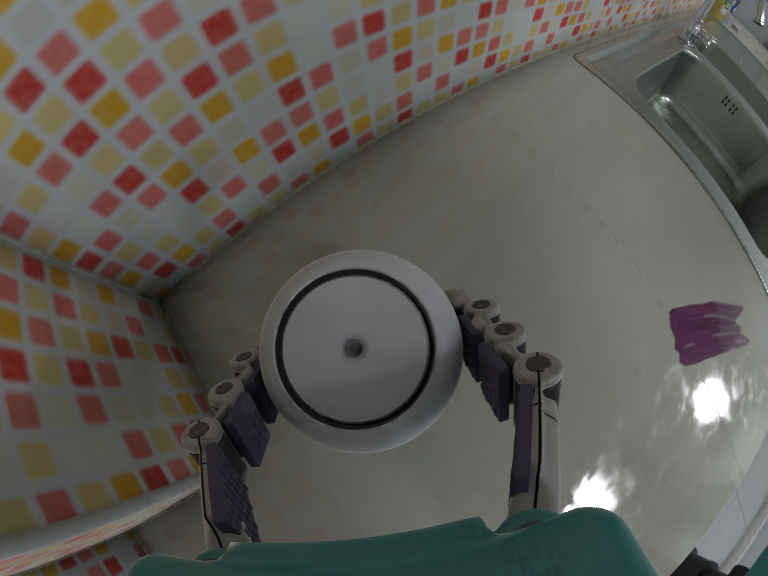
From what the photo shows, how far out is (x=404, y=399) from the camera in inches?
4.00

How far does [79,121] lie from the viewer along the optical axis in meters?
0.105

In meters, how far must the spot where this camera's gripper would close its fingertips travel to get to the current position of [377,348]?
0.042

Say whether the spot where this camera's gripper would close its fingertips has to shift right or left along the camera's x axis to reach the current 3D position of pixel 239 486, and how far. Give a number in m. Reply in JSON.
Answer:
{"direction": "left", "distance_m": 0.034}

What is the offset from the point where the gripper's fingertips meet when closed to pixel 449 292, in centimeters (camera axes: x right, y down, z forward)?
(3.9, -2.3, 0.2)

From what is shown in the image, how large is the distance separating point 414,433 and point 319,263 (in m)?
0.068

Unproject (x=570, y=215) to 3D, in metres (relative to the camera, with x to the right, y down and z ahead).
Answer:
(0.177, -0.069, 0.272)

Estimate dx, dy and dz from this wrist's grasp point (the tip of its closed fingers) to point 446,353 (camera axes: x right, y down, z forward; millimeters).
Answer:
(29, -4, -43)

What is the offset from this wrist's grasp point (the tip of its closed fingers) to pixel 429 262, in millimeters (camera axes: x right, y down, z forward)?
(46, -46, 122)

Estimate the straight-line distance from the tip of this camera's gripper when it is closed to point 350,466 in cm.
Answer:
14.5

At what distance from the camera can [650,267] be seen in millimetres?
253

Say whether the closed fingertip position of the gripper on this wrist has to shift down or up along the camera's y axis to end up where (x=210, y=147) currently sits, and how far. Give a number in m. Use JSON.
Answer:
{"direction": "up", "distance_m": 0.123}

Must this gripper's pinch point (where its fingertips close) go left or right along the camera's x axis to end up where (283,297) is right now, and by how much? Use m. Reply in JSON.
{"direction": "left", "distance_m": 0.027}

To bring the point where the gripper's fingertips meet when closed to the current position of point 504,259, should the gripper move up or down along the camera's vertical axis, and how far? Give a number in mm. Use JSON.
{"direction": "up", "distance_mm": 50}

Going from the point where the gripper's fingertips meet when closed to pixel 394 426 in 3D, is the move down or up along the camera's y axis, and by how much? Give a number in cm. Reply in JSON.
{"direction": "down", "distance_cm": 1.9}

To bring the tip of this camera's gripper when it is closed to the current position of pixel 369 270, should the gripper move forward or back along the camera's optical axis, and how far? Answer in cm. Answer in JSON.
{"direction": "back", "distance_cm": 3.5}

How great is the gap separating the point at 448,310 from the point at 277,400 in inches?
2.64

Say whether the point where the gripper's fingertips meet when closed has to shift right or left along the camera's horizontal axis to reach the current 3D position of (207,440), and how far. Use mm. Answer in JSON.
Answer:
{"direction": "left", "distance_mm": 45}

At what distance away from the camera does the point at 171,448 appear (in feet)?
0.558
